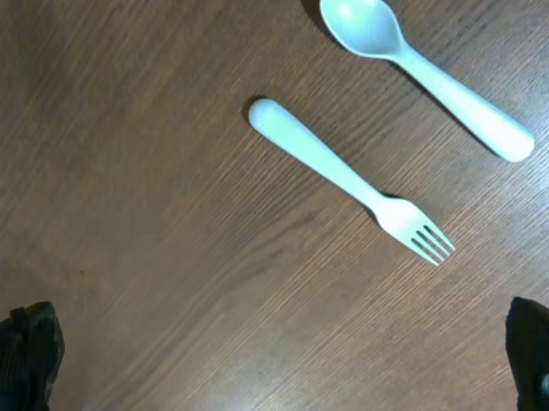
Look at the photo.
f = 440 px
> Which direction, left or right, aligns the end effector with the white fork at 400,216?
right
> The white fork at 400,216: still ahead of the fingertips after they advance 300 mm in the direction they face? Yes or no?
no
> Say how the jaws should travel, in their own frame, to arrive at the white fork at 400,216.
85 mm to the right; 81 mm down; 180 mm forward
